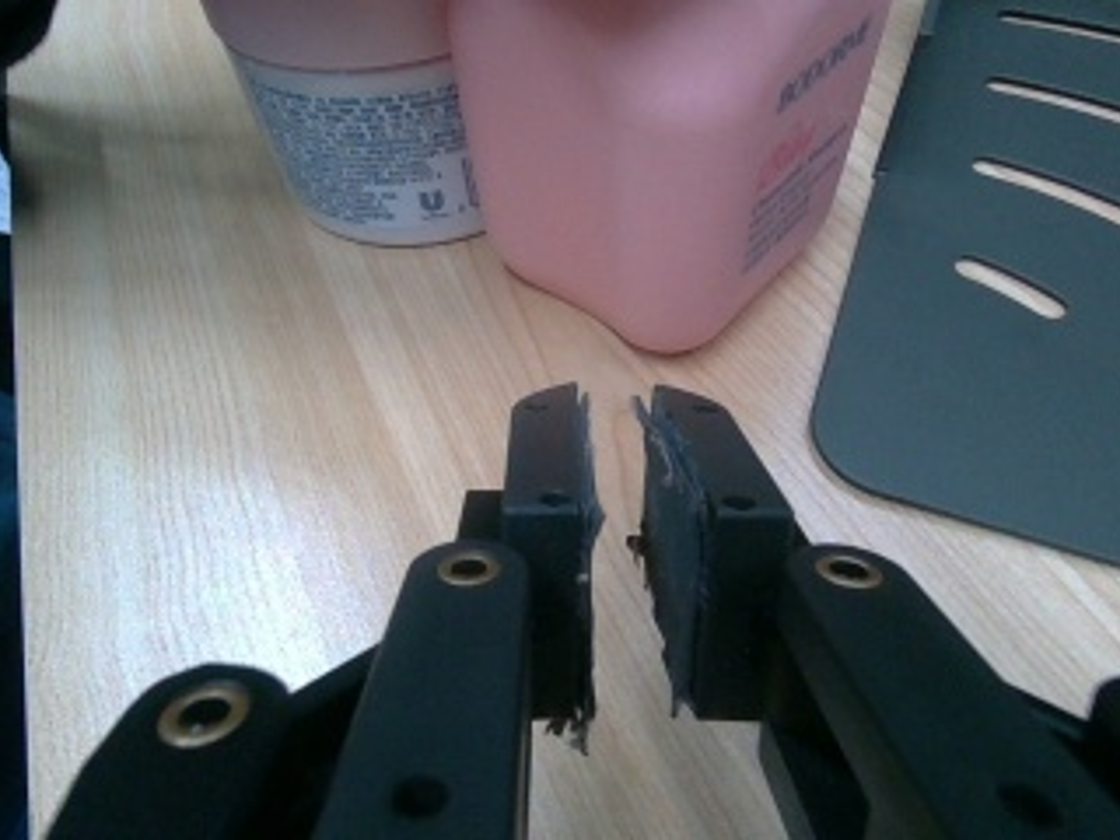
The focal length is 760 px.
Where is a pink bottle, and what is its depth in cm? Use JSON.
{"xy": [659, 113], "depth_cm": 12.5}
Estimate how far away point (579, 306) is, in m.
0.181
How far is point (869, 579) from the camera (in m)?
0.069
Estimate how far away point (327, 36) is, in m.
0.158
